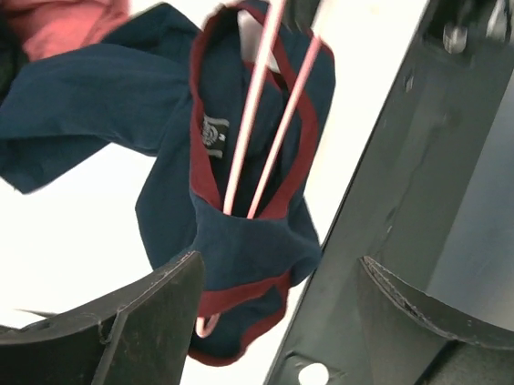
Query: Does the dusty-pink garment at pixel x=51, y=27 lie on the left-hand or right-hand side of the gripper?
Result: left
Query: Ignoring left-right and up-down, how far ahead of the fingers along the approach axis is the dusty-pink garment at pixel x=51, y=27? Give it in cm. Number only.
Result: 30.9
